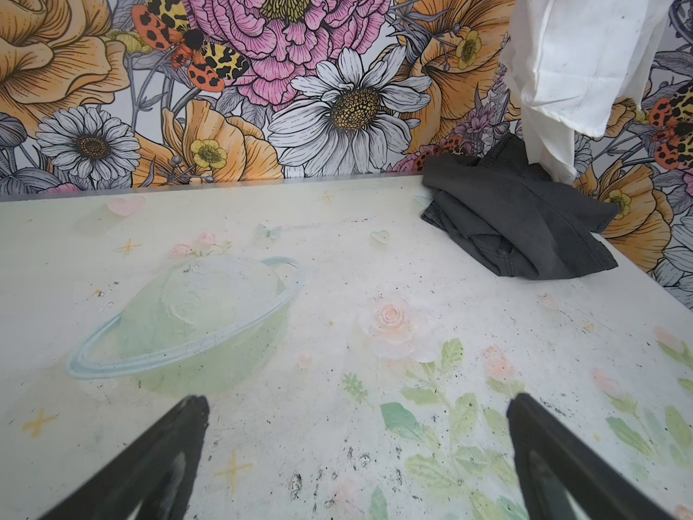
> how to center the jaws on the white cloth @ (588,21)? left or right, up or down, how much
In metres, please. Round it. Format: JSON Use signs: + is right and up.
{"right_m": 0.25, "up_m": 0.13}
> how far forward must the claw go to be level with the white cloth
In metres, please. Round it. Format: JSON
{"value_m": 0.32}
